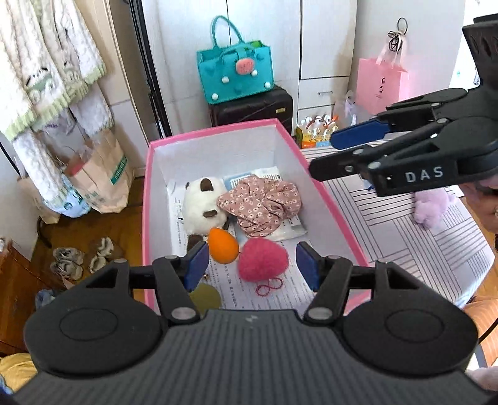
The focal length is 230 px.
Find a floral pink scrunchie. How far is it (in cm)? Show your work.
Position in the image: (261, 205)
Edges: (243, 178), (280, 226)
Size in pixels = sqrt((280 - 243)**2 + (226 - 178)**2) = 61 px
True size ~ 8.5 cm
Distance from the camera = focal length * true size / size in pixels = 230 * 8.5 / 61 = 32.0 cm
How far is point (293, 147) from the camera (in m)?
0.315
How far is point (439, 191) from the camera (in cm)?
33.6
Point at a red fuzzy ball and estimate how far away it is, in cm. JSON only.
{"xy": [263, 258], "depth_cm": 27.6}
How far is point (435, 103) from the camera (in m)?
0.128
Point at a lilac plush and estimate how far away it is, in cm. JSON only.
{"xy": [432, 208], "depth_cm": 31.8}
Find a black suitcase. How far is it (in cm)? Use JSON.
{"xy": [252, 107], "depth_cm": 91.2}
